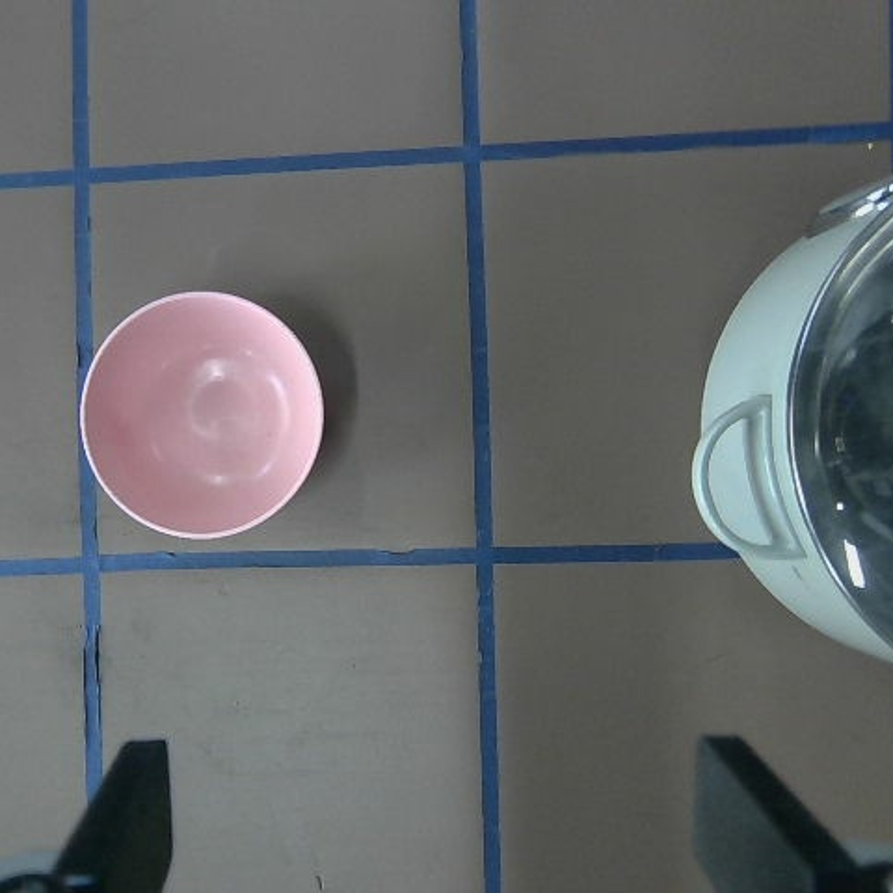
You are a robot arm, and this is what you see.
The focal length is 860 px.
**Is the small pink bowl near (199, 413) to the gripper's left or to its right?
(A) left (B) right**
A

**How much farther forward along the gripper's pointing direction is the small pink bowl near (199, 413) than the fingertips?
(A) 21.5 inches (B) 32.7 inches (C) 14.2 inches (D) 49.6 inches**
C

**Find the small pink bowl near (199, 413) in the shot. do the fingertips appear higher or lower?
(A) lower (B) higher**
A

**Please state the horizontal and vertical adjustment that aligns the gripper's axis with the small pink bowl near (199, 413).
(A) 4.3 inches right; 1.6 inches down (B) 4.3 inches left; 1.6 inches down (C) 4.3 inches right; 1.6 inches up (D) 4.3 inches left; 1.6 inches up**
D

